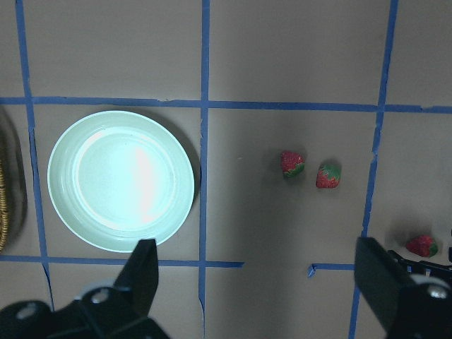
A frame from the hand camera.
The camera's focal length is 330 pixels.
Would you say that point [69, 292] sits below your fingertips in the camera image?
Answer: yes
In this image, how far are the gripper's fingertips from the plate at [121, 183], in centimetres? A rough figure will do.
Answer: 35
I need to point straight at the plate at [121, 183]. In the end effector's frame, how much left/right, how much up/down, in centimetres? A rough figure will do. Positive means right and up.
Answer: (-17, -5)
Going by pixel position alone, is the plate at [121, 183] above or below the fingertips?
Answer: above
